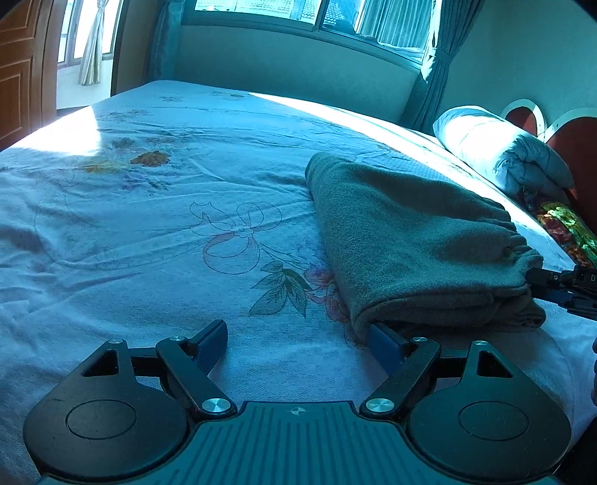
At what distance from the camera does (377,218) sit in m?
0.221

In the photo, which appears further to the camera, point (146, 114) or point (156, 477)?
point (146, 114)

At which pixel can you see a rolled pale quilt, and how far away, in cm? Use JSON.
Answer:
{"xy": [500, 149], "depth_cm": 70.7}

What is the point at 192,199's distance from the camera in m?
0.277

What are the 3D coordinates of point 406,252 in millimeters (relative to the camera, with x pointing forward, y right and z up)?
(193, 78, 4)

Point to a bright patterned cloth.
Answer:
[567,224]

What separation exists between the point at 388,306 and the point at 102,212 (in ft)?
0.878

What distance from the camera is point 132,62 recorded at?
3.757 feet

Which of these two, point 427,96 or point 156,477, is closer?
point 156,477

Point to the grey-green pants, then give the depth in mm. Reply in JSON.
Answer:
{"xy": [410, 243], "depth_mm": 205}

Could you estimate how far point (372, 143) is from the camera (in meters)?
0.668

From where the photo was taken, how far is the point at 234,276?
194 millimetres

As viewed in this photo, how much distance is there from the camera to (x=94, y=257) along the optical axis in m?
0.177

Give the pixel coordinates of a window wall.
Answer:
[299,63]

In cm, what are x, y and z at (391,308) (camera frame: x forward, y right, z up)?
(15.4, 5.3, -2.9)

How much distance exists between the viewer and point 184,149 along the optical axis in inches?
15.43

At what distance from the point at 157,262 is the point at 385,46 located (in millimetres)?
2135

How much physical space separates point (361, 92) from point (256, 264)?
1.734 meters

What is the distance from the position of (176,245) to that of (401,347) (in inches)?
7.12

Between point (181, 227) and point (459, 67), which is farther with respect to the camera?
point (459, 67)

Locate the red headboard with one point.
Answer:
(575, 142)

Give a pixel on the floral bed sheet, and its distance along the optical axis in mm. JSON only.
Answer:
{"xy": [149, 243], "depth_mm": 207}

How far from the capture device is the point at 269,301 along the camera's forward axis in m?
0.182
